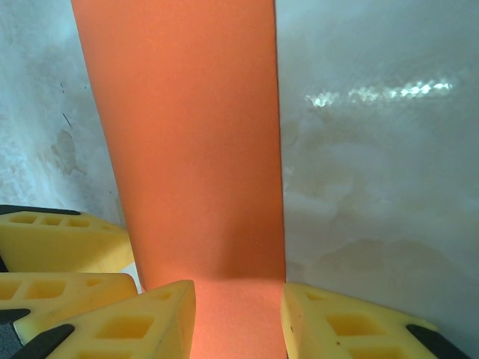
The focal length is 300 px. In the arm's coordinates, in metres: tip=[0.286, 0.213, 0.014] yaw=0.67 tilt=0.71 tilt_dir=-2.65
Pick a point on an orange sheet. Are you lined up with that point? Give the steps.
Orange sheet: pixel (182, 70)
Spot straight below the gripper: (250, 286)
Error right in the picture ≈ -0.022 m
Error up in the picture ≈ 0.067 m
Picture right, in the arm's axes = (cos(yaw), sin(yaw)) = (cos(0.67), sin(0.67)) = (0.784, 0.621)
Picture up, in the arm's axes = (-sin(yaw), cos(yaw)) = (-0.621, 0.784)
Move = error right · picture right + error up · picture up = -0.022 · (0.784, 0.621) + 0.067 · (-0.621, 0.784) = (-0.059, 0.039) m
New position = tip + move = (0.286, 0.213) + (-0.059, 0.039) = (0.227, 0.252) m
Length of the move = √((-0.059)² + 0.039²) = 0.071 m
Lined up (within 0.02 m)? 0.071 ≥ 0.02, so no
